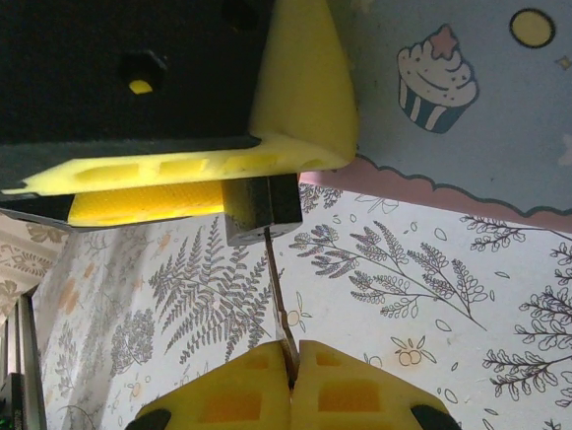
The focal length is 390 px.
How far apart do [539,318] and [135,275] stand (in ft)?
1.030

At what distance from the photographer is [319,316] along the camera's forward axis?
18.1cm

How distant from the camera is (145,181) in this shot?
0.064 meters

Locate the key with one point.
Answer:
(274,287)

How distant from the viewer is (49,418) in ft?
1.107

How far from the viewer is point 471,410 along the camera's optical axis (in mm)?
121

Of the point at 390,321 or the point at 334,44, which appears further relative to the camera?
the point at 390,321

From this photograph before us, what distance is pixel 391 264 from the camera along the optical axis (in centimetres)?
16.6

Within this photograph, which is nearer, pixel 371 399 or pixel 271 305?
pixel 371 399

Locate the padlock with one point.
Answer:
(262, 203)

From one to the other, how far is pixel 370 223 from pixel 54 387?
1.164ft

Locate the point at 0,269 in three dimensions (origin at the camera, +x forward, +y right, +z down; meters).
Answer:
(0.608, -0.459, 0.088)

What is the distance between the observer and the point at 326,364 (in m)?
0.080

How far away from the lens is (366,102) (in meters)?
0.086

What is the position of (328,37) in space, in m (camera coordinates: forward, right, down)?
(0.069, 0.008, -0.032)

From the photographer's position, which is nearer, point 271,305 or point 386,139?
point 386,139

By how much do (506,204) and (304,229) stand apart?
0.471 ft

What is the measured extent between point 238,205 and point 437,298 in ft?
0.317

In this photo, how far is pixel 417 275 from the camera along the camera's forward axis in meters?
0.156
